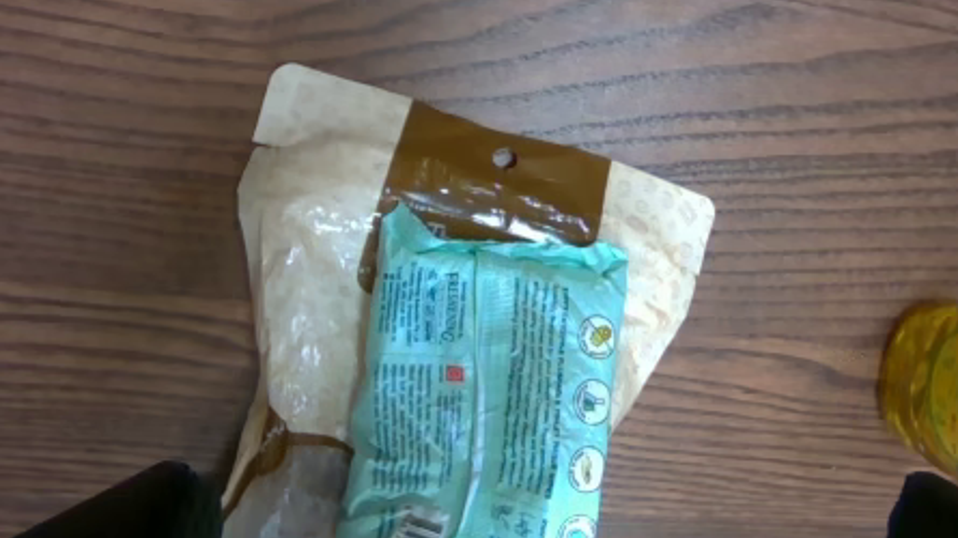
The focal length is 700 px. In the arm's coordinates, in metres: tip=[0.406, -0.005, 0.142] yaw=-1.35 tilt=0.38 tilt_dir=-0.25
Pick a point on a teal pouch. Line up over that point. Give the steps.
Teal pouch: at (496, 313)
Going straight down, the gripper lands at: (474, 330)
Gap right in the image ≈ 0.005 m
Gap up in the image ≈ 0.005 m
Image right, in the arm's axes = (cos(yaw), sin(yaw)) = (cos(-1.35), sin(-1.35)) = (0.219, -0.976)
Image up, in the arm's axes = (-sin(yaw), cos(yaw)) = (0.976, 0.219)
Move = gap right × image right + gap up × image up = 0.005 × (0.219, -0.976) + 0.005 × (0.976, 0.219) = (0.006, -0.004) m
Target = tip + move = (0.406, -0.005) + (0.006, -0.004) = (0.412, -0.009) m
Length of the move = √(0.006² + (-0.004)²) = 0.007 m
Lined up already (within 0.02 m)? 0.007 < 0.02, so yes
